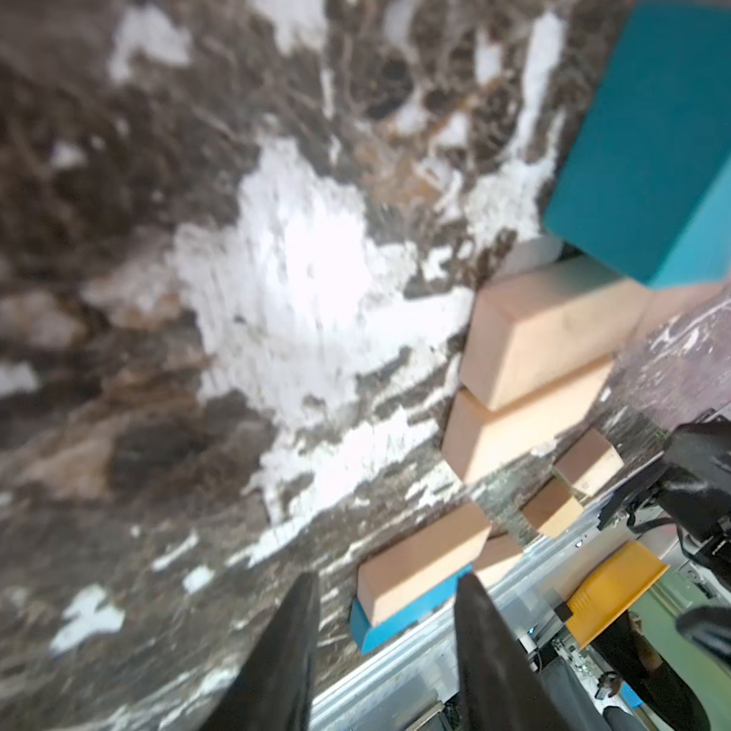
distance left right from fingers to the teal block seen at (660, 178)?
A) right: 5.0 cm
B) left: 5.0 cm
A
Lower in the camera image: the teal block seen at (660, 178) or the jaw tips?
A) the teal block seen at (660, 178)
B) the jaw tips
B
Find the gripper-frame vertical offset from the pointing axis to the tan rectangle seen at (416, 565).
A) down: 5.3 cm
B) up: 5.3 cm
A
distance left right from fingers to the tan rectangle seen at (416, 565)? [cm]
Right: 1.1 cm.
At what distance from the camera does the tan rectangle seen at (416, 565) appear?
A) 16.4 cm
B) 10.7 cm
A
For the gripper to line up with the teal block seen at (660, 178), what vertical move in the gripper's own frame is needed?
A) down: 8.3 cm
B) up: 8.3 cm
B
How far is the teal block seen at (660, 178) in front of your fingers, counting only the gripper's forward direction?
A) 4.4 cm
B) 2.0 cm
B
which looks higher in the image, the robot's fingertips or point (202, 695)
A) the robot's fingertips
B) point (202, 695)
A
